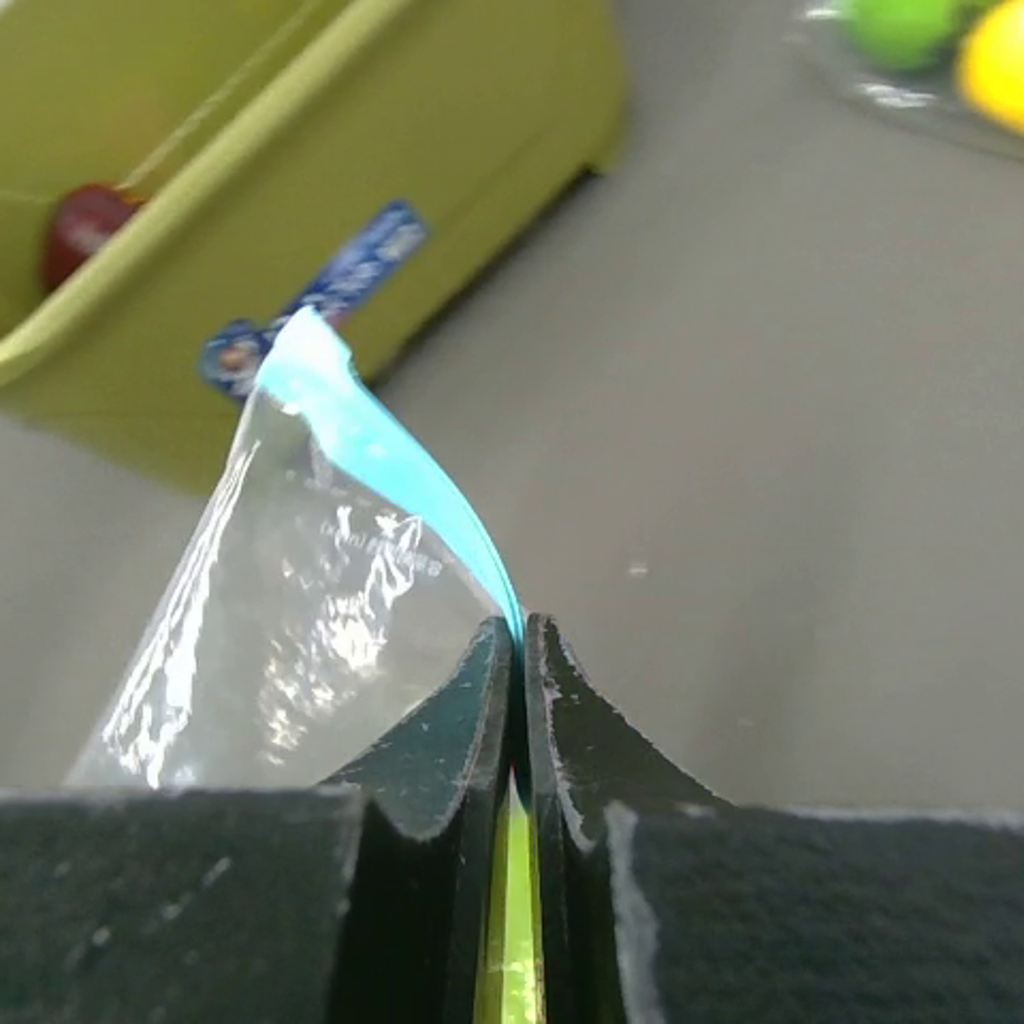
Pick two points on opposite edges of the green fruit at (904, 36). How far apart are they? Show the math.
True span ≈ 4.6 cm
Edges: (850, 36), (958, 36)
Apparent span = 958 - 850 = 108 px
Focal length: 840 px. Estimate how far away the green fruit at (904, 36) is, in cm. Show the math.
Distance from the camera = focal length · true span / apparent span = 840 · 4.6 / 108 = 35.8 cm
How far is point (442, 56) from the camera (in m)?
0.338
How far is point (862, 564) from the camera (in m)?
0.323
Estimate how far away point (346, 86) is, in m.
0.321
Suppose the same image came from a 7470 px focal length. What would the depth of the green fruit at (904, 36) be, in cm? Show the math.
Distance from the camera = focal length · true span / apparent span = 7470 · 4.6 / 108 = 318.2 cm
